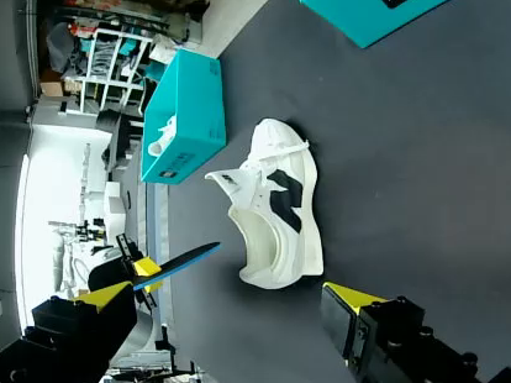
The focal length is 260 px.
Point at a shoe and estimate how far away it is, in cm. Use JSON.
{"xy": [272, 188], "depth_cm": 37.9}
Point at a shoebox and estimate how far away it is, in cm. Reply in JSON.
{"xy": [189, 93], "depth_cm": 63.5}
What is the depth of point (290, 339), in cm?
41.1
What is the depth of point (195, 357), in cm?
74.9
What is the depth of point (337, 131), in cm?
36.7
